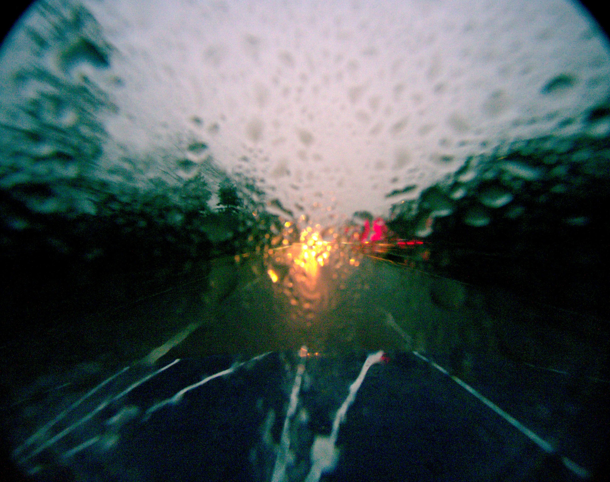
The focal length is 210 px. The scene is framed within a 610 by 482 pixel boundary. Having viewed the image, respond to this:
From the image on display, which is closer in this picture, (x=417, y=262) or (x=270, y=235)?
(x=417, y=262)

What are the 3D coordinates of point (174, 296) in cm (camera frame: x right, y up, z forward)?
(-472, -189, 766)

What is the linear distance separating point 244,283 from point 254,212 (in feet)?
161

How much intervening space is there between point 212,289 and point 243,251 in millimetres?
32892

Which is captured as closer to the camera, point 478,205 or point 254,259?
point 254,259

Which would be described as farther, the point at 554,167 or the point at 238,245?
the point at 238,245

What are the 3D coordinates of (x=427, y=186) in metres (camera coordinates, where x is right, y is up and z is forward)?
(27.32, 12.72, 48.22)

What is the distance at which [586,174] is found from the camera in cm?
1896

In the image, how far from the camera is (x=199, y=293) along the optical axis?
25.2 ft

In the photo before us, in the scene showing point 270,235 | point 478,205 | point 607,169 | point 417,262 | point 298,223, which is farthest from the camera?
point 270,235

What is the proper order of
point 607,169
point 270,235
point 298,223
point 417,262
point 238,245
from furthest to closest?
point 270,235 > point 238,245 > point 607,169 > point 417,262 > point 298,223

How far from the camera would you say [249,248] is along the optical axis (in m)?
42.7

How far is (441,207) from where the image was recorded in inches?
1508

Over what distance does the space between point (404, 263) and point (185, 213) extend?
25.1 meters

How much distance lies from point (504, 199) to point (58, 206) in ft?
139

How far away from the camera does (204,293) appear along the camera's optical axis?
7705 mm

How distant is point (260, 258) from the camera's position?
25050 millimetres

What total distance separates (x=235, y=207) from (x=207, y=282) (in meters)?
37.8

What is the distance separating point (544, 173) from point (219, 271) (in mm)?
37683

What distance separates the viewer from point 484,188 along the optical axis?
31142 mm

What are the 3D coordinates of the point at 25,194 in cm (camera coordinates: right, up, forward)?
(-992, 172, 757)

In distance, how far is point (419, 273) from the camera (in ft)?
33.0

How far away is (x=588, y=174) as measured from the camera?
17.6 metres
